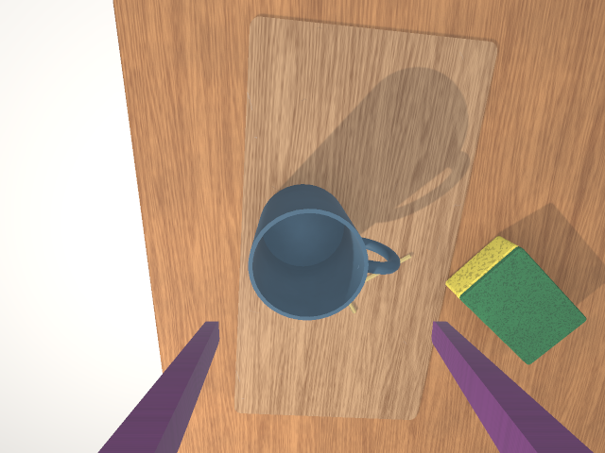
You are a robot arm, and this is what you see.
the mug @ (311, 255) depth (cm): 34.8
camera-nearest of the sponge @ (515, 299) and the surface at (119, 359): sponge @ (515, 299)
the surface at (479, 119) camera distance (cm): 32.1
